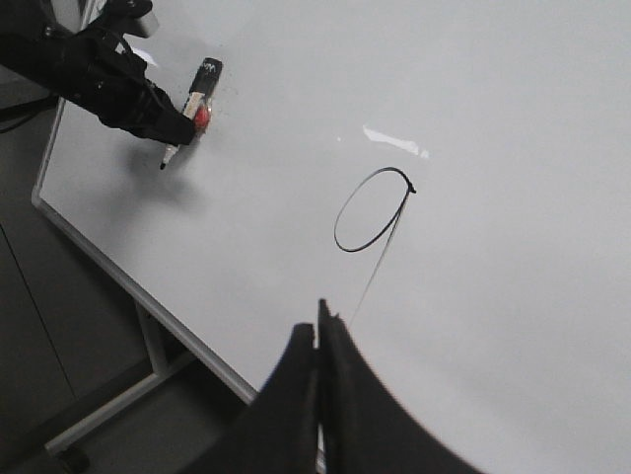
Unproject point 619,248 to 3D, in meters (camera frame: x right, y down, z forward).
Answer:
(0.199, 0.015, 0.317)

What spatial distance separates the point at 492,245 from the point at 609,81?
0.134 metres

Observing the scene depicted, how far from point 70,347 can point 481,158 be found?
1.033 metres

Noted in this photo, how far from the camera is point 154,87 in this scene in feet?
1.623

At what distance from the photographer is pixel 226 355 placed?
0.529 meters

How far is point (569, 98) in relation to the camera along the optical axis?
1.126ft

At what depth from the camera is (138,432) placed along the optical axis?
4.060 ft

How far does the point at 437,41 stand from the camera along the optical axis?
0.406m

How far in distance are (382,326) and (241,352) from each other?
0.174 metres

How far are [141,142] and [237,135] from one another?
0.586 feet

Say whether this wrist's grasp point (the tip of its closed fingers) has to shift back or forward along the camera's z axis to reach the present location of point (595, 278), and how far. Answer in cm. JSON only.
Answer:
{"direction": "forward", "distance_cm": 20.8}

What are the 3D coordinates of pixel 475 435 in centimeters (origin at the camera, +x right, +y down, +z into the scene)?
(12.1, 15.5, 36.3)

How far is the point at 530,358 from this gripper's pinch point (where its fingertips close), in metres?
0.279

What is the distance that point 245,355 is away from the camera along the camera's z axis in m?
0.512

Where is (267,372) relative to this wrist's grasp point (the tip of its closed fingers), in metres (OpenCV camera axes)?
(-0.048, 0.116, 0.375)

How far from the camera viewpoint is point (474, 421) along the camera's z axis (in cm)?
36.4

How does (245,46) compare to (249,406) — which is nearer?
(249,406)

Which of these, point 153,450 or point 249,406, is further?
point 153,450

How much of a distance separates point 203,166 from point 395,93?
0.251 m

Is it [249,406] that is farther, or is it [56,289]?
[56,289]

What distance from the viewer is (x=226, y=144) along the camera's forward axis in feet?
1.805

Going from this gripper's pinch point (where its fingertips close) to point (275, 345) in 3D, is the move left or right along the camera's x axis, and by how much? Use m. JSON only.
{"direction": "left", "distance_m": 0.040}

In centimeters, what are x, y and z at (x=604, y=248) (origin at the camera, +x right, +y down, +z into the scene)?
(19.2, 1.5, 32.2)

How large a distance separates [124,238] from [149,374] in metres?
0.755

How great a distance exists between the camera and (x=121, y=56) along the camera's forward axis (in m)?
0.461

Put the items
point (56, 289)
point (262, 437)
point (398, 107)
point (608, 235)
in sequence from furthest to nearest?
1. point (56, 289)
2. point (398, 107)
3. point (608, 235)
4. point (262, 437)

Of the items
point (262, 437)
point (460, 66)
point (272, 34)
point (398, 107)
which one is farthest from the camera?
point (272, 34)
